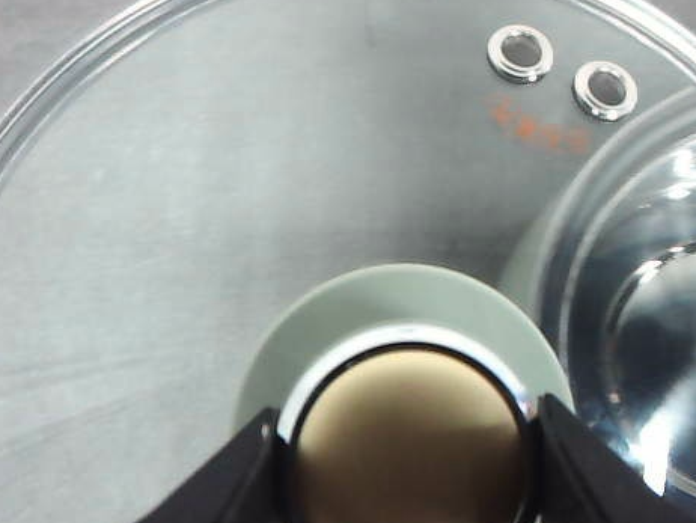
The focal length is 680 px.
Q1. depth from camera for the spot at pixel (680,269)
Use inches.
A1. about 14 in

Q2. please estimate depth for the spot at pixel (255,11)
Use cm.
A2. about 47 cm

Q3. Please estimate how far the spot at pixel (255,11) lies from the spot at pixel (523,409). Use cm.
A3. about 43 cm

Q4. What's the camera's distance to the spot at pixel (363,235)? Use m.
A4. about 0.42 m

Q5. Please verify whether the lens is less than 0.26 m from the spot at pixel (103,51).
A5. yes

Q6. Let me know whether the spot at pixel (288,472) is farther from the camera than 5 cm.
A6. yes

